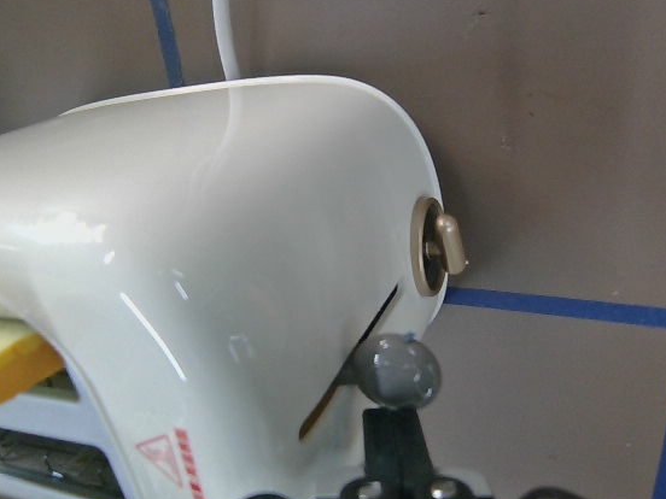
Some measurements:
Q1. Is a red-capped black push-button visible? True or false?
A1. false

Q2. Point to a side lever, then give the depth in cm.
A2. 395,370, 15.9 cm

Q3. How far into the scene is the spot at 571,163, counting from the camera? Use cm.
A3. 22.3 cm

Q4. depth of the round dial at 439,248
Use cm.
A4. 21.5 cm

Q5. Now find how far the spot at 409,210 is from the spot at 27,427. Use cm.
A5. 14.2 cm

